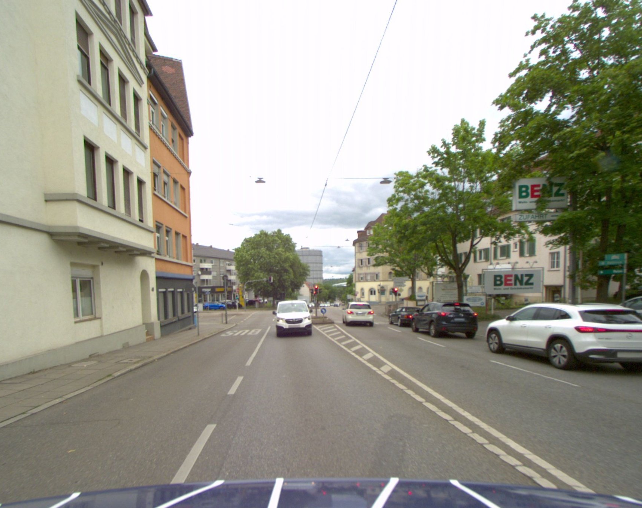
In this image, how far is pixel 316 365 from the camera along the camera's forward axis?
9.03m

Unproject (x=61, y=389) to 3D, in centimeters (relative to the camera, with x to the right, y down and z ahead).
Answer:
(-573, 293, 647)

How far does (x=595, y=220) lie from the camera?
47.8 feet

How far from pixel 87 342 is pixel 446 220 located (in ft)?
64.5

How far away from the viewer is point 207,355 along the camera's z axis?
1150 cm

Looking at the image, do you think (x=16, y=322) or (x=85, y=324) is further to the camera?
(x=85, y=324)

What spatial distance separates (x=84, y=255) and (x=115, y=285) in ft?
7.10

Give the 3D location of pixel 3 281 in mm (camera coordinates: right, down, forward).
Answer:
(-7301, 580, 6934)

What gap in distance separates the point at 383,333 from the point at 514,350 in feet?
27.1

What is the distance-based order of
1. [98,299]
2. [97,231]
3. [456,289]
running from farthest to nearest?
[456,289] → [98,299] → [97,231]

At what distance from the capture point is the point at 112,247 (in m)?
10.5

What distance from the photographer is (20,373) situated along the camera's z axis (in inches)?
271

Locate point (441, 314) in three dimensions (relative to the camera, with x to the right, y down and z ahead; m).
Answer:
(5.18, 2.73, 15.55)

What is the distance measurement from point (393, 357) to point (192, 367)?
6.10 meters

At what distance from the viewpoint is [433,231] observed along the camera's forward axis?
26461 mm

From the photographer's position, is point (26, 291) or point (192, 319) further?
point (192, 319)

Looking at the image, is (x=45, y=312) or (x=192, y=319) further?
(x=192, y=319)

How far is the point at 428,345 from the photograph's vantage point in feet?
44.7

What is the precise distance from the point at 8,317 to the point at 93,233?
3.42 m

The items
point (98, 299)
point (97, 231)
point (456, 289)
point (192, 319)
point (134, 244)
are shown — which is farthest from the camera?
point (456, 289)

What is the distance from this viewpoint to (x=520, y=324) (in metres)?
10.4

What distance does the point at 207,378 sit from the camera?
752cm

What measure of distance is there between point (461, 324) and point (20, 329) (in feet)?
50.8
